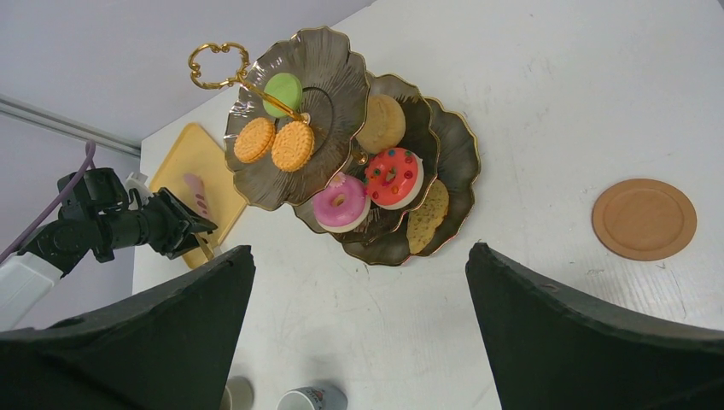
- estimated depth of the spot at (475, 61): 21.1 inches
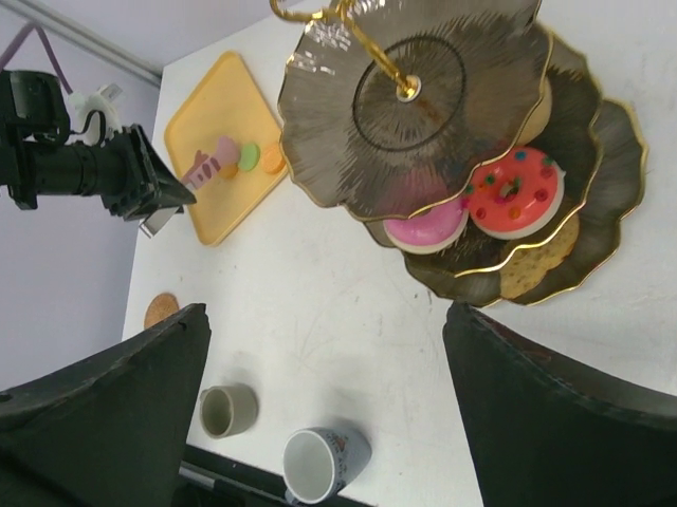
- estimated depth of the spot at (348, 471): 17.9 inches
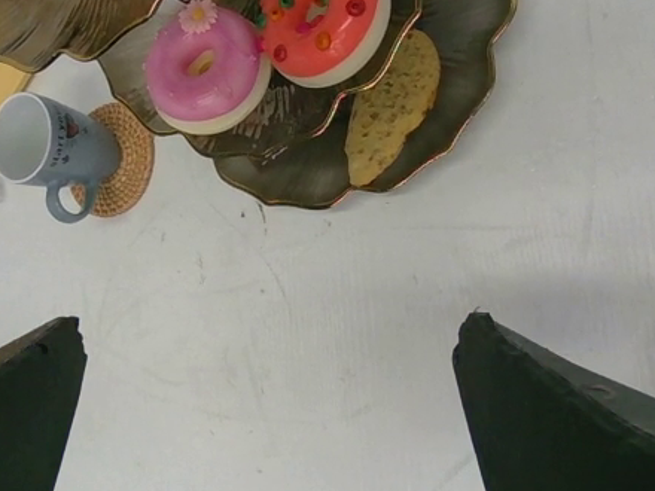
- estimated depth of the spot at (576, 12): 15.7 inches
